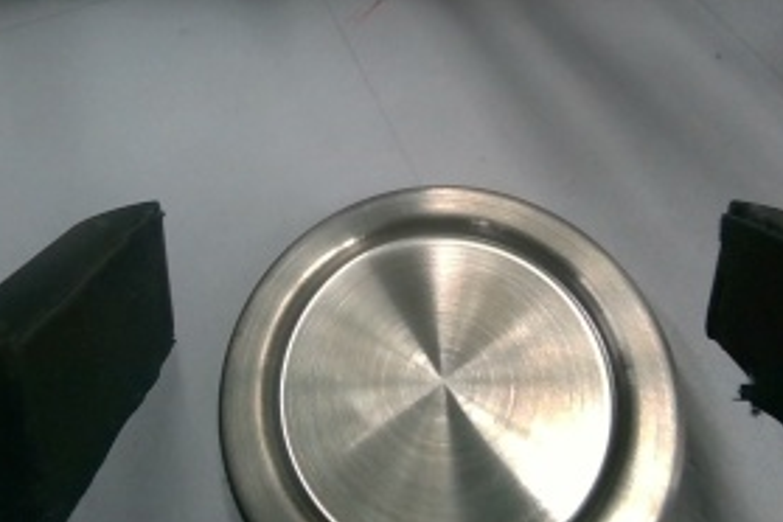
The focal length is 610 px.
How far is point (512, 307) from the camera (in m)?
0.103
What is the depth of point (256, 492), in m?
0.090
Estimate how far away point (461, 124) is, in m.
0.147
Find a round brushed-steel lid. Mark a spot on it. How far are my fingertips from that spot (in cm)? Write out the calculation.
Where the fingertips would meet: at (431, 228), depth ≈ 11.2 cm
Round brushed-steel lid: at (447, 374), depth ≈ 9.8 cm
Ahead = object depth - fingertip depth = 9.8 - 11.2 = -1.4 cm
Right of the fingertips ≈ 0.1 cm
Down from the fingertips ≈ 2.3 cm
Distance = √(ahead² + right² + down²) = √((-1.4)² + 0.1² + 2.3²) = 2.7 cm
